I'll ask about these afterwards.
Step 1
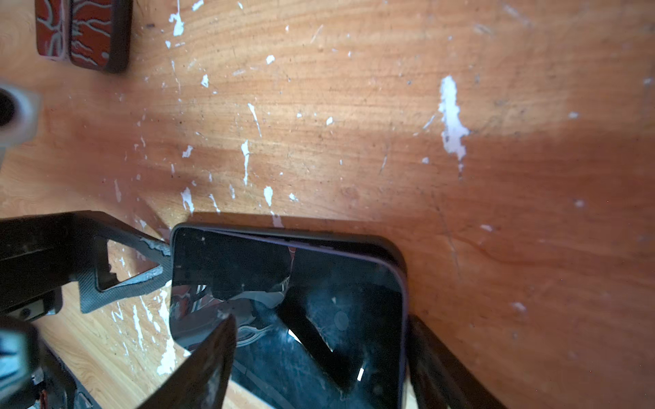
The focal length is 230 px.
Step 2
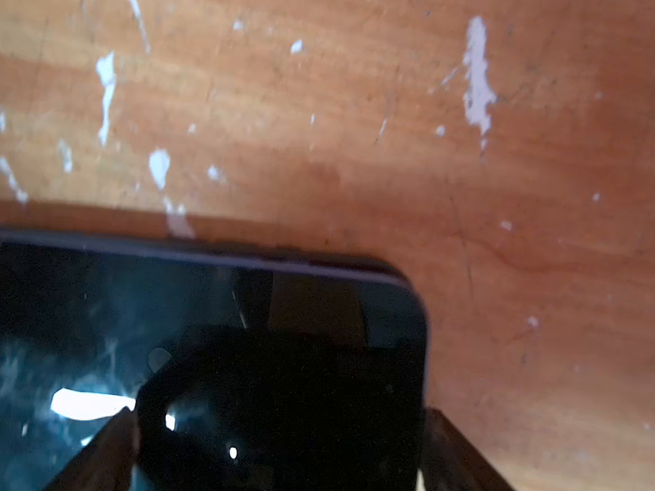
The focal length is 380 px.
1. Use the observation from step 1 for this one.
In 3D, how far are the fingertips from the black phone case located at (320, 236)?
That's about 3.7 centimetres.
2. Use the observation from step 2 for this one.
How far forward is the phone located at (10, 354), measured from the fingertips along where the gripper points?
It's 1.6 centimetres.
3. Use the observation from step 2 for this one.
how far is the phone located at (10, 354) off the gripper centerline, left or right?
That's 7.2 centimetres to the left.
